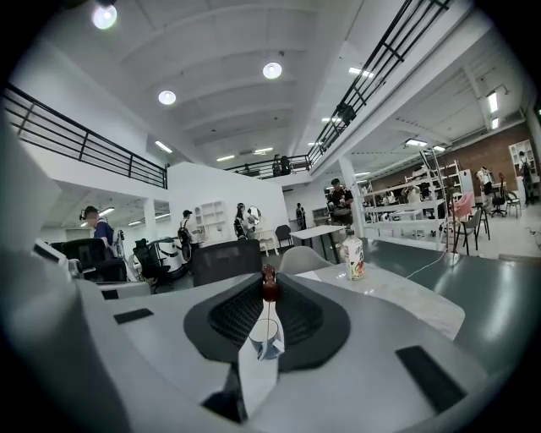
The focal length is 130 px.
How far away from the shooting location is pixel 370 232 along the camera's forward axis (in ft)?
9.285

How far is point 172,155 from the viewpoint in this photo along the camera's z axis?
424.6cm

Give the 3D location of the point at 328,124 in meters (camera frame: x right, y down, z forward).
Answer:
(1.674, -2.628, 3.097)

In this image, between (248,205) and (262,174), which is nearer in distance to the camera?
(248,205)

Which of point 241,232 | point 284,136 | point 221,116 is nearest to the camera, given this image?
point 241,232

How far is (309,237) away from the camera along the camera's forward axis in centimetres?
148.6

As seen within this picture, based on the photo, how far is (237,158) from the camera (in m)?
5.888

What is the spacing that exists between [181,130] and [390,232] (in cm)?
811.0

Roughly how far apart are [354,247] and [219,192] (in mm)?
3596

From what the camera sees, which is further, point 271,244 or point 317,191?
point 317,191

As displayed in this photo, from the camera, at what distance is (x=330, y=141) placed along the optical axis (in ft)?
10.737

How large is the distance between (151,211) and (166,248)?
48.99 inches

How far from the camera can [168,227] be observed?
344.9 cm

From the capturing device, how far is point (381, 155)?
2.951m

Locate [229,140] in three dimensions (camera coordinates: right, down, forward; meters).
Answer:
(-1.998, -3.568, 5.510)

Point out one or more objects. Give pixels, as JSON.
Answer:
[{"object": "cup", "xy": [265, 335]}]

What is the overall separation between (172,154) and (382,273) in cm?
648.3

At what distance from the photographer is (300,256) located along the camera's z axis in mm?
938
